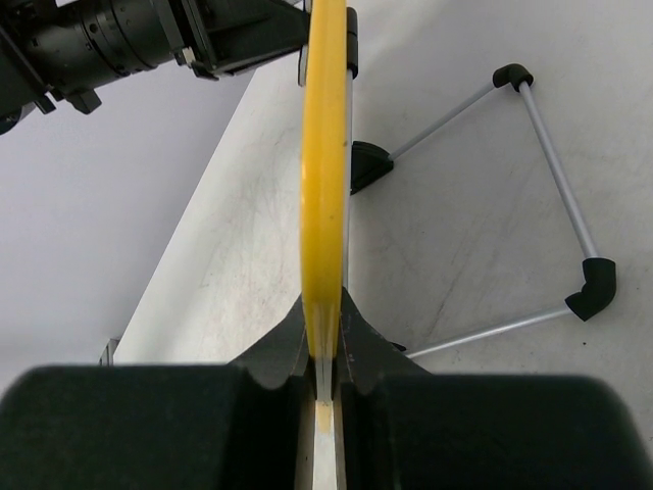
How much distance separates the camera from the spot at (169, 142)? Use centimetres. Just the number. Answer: 71.4
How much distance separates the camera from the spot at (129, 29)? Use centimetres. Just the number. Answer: 27.3
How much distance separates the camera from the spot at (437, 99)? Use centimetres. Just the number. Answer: 28.6
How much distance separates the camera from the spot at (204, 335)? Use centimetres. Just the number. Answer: 44.5
